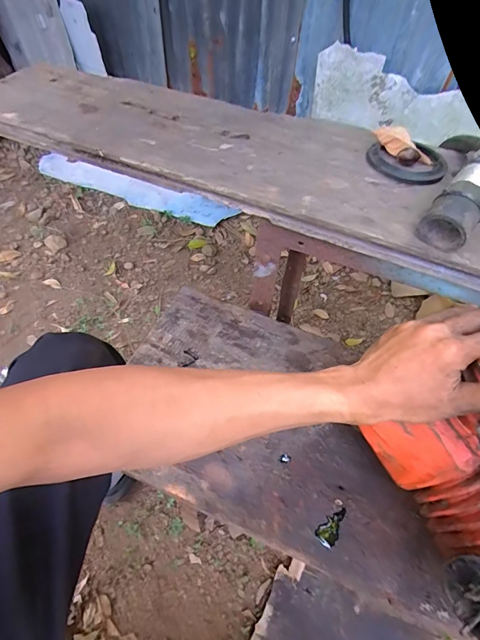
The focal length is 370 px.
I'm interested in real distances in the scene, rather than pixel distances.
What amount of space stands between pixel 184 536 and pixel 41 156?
1443 millimetres

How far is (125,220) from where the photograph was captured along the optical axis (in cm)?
138.3

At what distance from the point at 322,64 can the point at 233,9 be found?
1.202ft

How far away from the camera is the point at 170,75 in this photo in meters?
1.81

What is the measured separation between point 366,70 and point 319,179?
1.04m

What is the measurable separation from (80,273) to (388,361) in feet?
3.63

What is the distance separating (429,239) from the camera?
16.24 inches

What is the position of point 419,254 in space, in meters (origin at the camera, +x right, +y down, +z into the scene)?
(0.201, -0.073, 0.416)

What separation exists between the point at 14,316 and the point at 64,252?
277 mm

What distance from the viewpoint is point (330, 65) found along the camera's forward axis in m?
1.28

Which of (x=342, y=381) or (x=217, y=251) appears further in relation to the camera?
(x=217, y=251)

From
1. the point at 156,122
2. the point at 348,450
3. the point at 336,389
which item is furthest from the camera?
the point at 156,122

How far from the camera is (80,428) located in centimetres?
24.1

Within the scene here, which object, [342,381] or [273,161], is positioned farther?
[273,161]

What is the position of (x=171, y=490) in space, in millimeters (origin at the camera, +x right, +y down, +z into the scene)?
(-81, 200, 436)

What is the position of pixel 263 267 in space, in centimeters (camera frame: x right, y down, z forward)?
(3.5, -7.7, 54.9)

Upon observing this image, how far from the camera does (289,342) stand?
0.56 meters

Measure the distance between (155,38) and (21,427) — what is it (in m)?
1.94

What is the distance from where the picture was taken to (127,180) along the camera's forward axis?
132.9cm

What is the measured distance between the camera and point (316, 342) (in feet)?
1.82

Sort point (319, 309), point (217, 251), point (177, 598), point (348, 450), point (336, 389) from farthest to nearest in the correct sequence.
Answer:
point (217, 251)
point (319, 309)
point (177, 598)
point (348, 450)
point (336, 389)

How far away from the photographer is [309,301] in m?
1.23

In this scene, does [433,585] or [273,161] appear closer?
[433,585]
